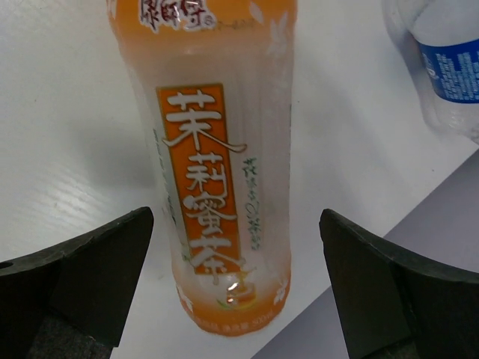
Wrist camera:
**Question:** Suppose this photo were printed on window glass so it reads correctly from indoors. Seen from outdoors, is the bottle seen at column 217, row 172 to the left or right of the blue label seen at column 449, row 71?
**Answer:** right

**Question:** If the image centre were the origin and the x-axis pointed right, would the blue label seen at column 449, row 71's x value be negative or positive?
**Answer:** positive

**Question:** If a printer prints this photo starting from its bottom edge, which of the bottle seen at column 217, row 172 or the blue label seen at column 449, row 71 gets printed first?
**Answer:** the bottle

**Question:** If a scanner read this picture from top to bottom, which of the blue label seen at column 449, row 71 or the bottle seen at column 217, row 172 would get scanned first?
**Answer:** the blue label

